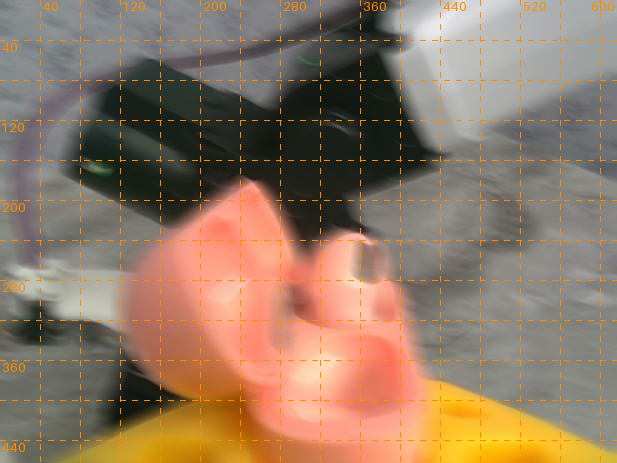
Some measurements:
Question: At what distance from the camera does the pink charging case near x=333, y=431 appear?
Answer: The pink charging case near x=333, y=431 is at a depth of 0.062 m.

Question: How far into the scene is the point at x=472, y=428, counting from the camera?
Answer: Seen from the camera, the point at x=472, y=428 lies at a depth of 0.070 m.

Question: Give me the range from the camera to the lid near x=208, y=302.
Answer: The distance between the lens and the lid near x=208, y=302 is 0.066 m.

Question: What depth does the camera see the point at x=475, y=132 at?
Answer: Judging by eye, the point at x=475, y=132 is 0.230 m from the camera.

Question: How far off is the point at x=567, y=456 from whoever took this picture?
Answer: The range from the camera to the point at x=567, y=456 is 0.064 m.

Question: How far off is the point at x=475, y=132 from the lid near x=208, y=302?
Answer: A string stretched from the lid near x=208, y=302 to the point at x=475, y=132 would measure 0.189 m.

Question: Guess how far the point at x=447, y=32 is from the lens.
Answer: The depth of the point at x=447, y=32 is 0.210 m.

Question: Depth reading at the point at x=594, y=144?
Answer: Relative to the camera, the point at x=594, y=144 sits at a depth of 0.746 m.

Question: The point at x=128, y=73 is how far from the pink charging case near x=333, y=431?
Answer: The actual distance between the pink charging case near x=333, y=431 and the point at x=128, y=73 is close to 0.238 m.

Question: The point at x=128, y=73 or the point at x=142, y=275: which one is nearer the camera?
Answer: Between the point at x=142, y=275 and the point at x=128, y=73, the nearer to the camera turns out to be the point at x=142, y=275.

